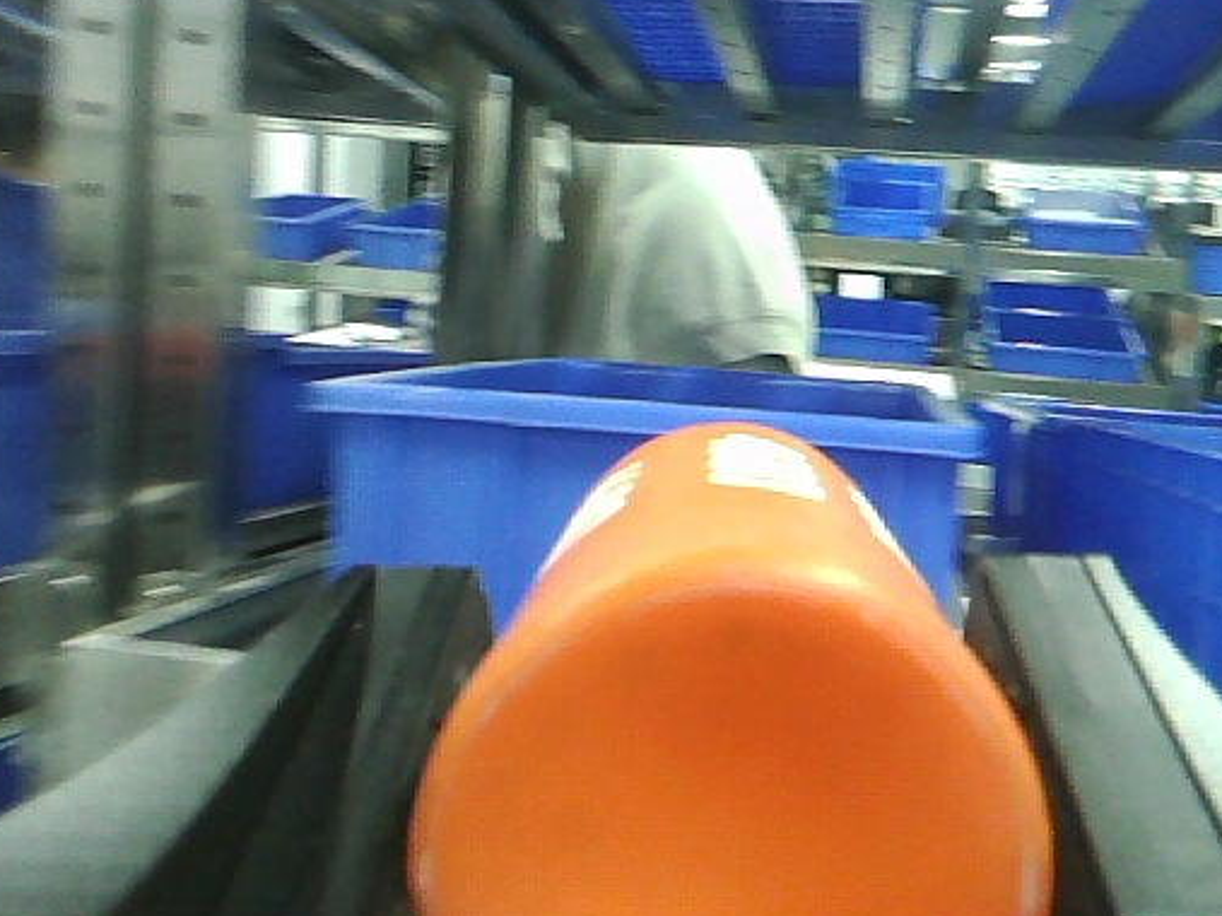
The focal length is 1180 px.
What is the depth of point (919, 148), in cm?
125.5
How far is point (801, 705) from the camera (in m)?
0.083
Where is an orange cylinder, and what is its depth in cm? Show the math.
Position in the image: (736, 717)
Edges: (473, 676), (989, 676)
Size in pixels = 989 − 473 = 516 px
True size ≈ 3.8 cm
Depth = focal length × true size / size in pixels = 1180 × 3.8 / 516 = 8.7 cm
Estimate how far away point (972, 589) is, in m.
0.113
